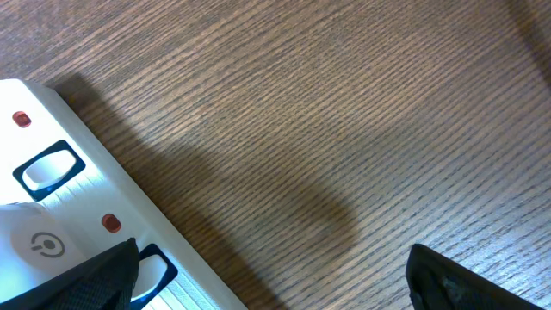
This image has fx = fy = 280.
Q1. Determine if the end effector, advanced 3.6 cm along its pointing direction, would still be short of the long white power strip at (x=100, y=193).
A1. nope

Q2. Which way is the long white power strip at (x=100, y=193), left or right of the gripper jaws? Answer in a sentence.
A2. To bring the tool in line with the long white power strip at (x=100, y=193), nudge it left.

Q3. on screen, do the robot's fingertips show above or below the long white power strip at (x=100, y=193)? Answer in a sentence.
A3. In the picture, the robot's fingertips are below the long white power strip at (x=100, y=193).

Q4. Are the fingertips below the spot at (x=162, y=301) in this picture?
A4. Nope.

